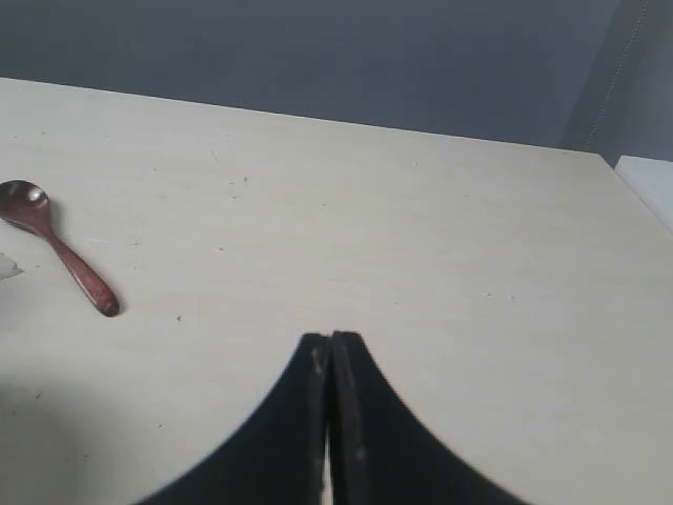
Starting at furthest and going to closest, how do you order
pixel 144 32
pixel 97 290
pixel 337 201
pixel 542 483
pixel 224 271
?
1. pixel 144 32
2. pixel 337 201
3. pixel 224 271
4. pixel 97 290
5. pixel 542 483

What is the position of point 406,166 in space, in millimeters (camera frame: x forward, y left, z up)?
(590, -81, 73)

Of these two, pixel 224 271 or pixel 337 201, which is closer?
pixel 224 271

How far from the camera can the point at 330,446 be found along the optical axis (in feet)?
0.327

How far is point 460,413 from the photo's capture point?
0.322 m

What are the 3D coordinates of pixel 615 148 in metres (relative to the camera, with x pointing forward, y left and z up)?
(1.023, -0.548, 0.160)

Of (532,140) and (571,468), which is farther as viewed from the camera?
(532,140)

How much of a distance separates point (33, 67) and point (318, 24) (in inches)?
18.32

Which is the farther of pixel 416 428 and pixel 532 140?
pixel 532 140

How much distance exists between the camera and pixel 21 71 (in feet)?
2.780

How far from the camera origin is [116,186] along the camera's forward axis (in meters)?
0.479

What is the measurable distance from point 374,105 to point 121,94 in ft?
1.444

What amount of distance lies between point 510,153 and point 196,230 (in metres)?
0.415

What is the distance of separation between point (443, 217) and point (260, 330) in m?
0.235

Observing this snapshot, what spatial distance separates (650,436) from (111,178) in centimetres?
47.3

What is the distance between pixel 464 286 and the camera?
0.426 m

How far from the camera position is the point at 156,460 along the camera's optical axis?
0.273 m

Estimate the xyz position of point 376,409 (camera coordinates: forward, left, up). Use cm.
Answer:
(8.3, -0.7, -2.9)

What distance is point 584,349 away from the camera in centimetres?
38.4

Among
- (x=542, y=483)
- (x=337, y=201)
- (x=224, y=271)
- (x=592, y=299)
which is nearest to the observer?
(x=542, y=483)

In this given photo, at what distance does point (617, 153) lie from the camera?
1030 mm

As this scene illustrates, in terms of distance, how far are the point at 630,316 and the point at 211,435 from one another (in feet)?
1.109

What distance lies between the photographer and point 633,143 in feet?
3.341
